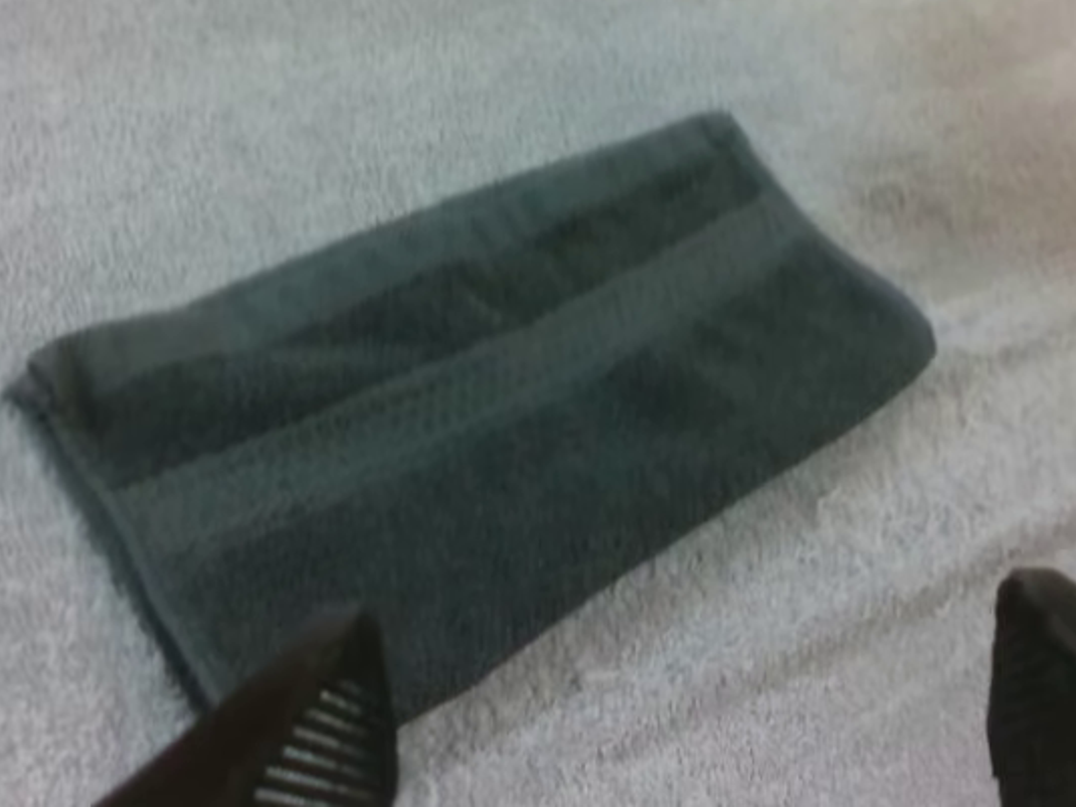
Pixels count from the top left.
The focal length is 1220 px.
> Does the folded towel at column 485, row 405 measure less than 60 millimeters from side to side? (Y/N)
N
